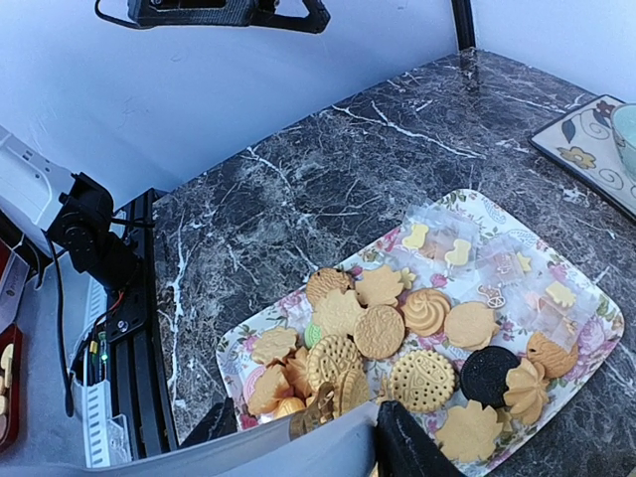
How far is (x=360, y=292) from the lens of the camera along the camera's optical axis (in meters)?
0.281

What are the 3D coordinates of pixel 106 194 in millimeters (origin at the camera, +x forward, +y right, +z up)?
(360, -245, 54)

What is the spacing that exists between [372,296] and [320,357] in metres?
0.068

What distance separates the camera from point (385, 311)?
254 mm

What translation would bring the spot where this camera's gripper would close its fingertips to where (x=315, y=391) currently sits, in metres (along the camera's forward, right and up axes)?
(0.132, 0.004, -0.056)

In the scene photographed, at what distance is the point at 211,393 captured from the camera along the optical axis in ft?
0.912

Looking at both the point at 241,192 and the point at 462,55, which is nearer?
the point at 241,192

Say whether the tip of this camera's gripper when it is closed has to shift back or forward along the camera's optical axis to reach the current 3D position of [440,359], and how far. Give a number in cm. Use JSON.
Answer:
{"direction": "forward", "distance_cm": 12.9}

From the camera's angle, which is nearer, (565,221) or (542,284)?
(542,284)

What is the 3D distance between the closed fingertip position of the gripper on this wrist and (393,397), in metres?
0.149

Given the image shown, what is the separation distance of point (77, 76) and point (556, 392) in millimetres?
693

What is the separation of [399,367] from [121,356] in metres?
0.304

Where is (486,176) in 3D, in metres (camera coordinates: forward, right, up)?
(0.341, 0.198, 0.070)

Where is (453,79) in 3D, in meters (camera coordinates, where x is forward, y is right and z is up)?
(0.504, 0.248, 0.273)

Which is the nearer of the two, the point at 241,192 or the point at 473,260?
the point at 473,260

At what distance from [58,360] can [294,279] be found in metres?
0.359

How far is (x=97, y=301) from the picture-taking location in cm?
41.2

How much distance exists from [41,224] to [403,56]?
667 millimetres

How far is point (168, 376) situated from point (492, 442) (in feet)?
0.954

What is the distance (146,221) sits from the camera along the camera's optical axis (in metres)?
0.480

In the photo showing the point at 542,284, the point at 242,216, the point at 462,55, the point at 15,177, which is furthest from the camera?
the point at 462,55

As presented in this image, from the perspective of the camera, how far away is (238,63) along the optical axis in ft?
1.645

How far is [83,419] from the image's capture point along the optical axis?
28.8 centimetres

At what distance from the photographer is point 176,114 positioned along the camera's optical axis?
51.6 cm

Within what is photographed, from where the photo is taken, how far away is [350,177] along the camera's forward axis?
41.3 centimetres

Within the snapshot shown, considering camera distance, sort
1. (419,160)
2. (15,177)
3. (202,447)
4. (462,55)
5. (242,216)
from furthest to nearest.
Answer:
(462,55) > (242,216) > (419,160) > (15,177) > (202,447)

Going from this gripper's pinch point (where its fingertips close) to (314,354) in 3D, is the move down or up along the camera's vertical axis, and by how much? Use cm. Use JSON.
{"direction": "down", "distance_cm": 3.3}
